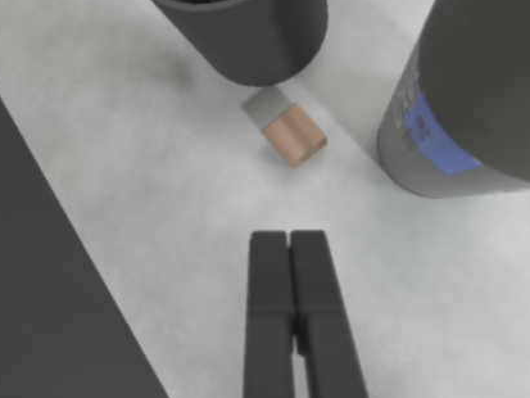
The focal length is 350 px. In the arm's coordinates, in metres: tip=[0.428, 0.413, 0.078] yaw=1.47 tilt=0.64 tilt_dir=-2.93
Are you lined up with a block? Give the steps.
Block: at (295, 136)
Spot straight below the gripper: (316, 228)
Offset right in the picture ≈ -0.007 m
Offset up in the picture ≈ 0.053 m
Picture right, in the arm's axes = (cos(yaw), sin(yaw)) = (cos(1.47), sin(1.47)) = (0.101, 0.995)
Picture up, in the arm's axes = (-sin(yaw), cos(yaw)) = (-0.995, 0.101)
Move = offset right * picture right + offset up * picture up = -0.007 * (0.101, 0.995) + 0.053 * (-0.995, 0.101) = (-0.053, -0.002) m
New position = tip + move = (0.428, 0.413) + (-0.053, -0.002) = (0.375, 0.411) m
Length of the move = sqrt((-0.053)^2 + (-0.002)^2) = 0.053 m
Lined up (within 0.02 m)? 0.053 >= 0.02, so no
